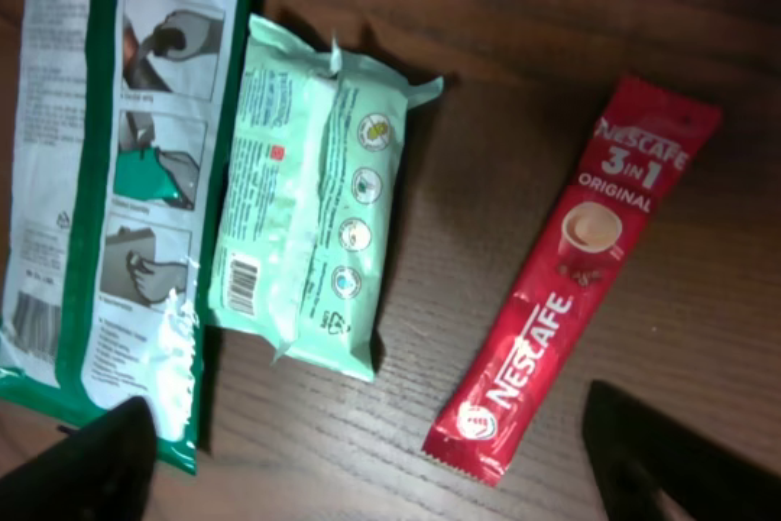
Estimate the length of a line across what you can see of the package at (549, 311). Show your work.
Real span ≈ 15.3 cm
Edges: (460, 469), (674, 94)
Apparent span = √((674 − 460)² + (469 − 94)²) = 432 px
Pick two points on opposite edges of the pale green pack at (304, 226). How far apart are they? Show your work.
Real span ≈ 12.3 cm
Edges: (276, 348), (346, 52)
Apparent span = √((346 − 276)² + (348 − 52)²) = 304 px
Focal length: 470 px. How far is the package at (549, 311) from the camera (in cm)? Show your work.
Depth = focal length × real span / apparent span = 470 × 15.3 / 432 = 16.6 cm
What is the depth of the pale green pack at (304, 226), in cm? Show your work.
Depth = focal length × real span / apparent span = 470 × 12.3 / 304 = 19.0 cm
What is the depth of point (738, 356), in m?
0.160
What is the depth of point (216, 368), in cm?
22.7
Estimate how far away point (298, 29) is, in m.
0.200
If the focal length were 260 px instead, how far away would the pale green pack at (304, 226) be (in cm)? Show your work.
Depth = focal length × real span / apparent span = 260 × 12.3 / 304 = 10.5 cm
